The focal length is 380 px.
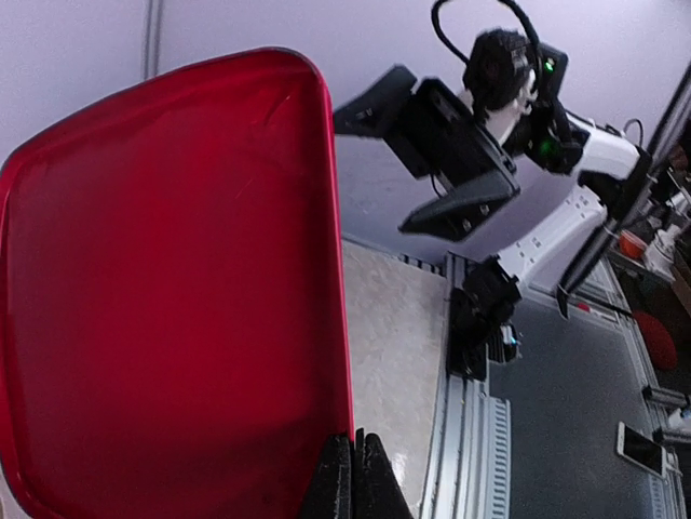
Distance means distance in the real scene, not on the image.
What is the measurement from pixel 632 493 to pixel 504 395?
1.054 ft

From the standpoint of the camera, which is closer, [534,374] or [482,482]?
[482,482]

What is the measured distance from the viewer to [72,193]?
0.415 ft

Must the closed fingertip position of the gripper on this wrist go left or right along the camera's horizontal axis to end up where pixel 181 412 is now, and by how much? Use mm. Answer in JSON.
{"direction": "left", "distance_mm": 52}

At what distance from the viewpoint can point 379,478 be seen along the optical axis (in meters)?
0.070

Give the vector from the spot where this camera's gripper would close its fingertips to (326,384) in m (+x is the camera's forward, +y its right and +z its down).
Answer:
(0.000, -0.006, -0.019)

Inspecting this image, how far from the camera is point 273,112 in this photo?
111 millimetres

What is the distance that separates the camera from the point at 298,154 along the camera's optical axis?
0.107 m

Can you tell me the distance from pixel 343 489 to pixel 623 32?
0.736 m

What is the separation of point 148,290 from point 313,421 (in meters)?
0.066

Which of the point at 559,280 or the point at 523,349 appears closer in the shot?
the point at 523,349

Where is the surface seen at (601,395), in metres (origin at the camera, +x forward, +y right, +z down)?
(0.597, 0.498, 0.263)

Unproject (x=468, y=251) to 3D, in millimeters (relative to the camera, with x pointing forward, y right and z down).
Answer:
(809, 266, -19)

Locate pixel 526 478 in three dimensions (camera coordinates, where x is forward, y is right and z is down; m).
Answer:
(0.447, 0.260, 0.315)

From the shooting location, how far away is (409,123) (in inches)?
10.91

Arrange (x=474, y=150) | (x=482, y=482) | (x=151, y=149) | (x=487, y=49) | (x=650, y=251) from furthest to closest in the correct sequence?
(x=650, y=251), (x=482, y=482), (x=474, y=150), (x=487, y=49), (x=151, y=149)

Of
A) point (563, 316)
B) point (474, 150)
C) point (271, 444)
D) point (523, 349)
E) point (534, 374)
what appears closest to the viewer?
point (271, 444)

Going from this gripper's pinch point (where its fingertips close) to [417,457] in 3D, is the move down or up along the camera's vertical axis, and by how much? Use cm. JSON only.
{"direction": "down", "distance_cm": 20.9}

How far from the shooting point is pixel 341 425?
91mm

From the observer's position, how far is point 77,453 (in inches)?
4.37

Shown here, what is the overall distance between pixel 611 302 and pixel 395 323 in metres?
0.667

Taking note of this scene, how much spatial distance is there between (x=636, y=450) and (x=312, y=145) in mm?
779

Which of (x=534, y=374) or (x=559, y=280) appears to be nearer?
(x=534, y=374)

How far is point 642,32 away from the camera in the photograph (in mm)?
428

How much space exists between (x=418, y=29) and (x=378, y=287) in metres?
0.454

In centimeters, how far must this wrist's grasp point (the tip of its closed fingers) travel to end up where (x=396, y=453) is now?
41.4

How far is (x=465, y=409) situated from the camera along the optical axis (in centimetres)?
52.4
